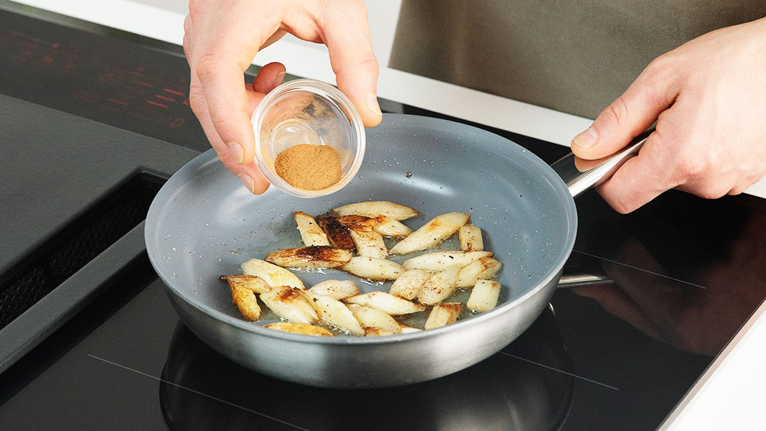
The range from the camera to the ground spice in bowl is 71.6 centimeters.
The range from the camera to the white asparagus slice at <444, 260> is 71.4 centimeters.
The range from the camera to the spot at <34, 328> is 64.3 centimeters.
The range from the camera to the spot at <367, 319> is 65.7 centimeters.
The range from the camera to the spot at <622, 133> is 73.0 centimeters.
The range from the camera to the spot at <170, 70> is 94.1 centimeters.
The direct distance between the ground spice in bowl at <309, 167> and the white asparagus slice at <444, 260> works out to 10.7 centimeters.
